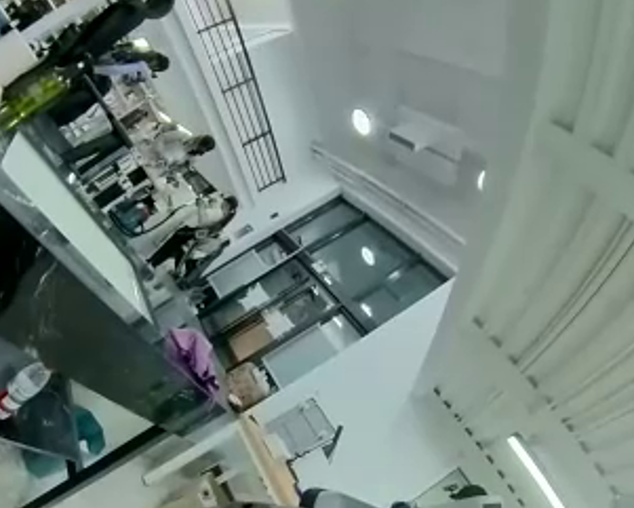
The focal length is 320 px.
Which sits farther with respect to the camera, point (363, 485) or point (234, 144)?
point (234, 144)

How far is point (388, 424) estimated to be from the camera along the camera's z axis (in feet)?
12.96

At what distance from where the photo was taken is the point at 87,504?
2.728 feet

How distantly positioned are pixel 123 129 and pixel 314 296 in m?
5.02

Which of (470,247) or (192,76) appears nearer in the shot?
(470,247)

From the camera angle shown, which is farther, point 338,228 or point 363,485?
point 338,228

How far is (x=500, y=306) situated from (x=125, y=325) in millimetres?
2808

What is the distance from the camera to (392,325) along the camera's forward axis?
4968 millimetres

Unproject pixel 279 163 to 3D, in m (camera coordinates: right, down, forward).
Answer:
(-0.795, -2.043, 7.326)

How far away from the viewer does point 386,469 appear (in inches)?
139.95

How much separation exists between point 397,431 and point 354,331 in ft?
6.04

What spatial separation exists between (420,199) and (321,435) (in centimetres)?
458.2

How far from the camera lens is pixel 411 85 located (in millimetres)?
5125

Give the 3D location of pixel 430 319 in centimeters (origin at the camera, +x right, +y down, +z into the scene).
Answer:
(179.6, 94.6, 495.7)

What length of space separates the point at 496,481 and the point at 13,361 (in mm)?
4917

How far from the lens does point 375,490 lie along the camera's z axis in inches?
132.86

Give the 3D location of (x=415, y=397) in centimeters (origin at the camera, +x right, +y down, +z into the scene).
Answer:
(145.6, 190.5, 416.7)

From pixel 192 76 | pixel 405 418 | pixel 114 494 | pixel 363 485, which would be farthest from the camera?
pixel 192 76

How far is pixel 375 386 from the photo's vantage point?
14.192ft

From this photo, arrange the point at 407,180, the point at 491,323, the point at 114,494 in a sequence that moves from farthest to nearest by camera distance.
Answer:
1. the point at 407,180
2. the point at 491,323
3. the point at 114,494

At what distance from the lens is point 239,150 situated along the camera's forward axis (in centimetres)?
659.4

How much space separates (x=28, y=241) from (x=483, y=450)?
484.1cm

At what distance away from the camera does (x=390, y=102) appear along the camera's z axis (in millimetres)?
5670
